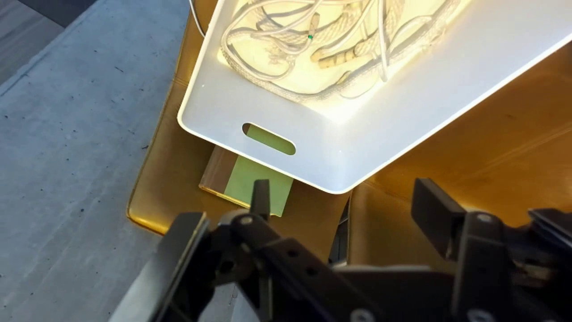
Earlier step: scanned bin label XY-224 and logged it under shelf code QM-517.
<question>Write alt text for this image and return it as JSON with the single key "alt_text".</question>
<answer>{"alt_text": "View past a black gripper of a white bin with coiled cords inside, resting on a golden-brown surface with a green and brown flat item partly beneath it."}</answer>
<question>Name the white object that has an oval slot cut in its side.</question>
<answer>A plastic bin</answer>
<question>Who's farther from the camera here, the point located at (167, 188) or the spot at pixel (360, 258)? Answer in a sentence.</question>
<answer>The spot at pixel (360, 258) is deeper.</answer>
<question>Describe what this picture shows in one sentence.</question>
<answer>A white plastic bin holding coiled cables or cords sits on a shiny golden-brown surface above a grey floor, with black gripper parts in the foreground.</answer>
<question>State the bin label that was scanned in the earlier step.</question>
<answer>The scanned bin label was XY-224.</answer>
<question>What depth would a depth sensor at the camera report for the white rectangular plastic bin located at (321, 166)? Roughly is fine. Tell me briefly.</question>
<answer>Somewhere near 22 in.</answer>
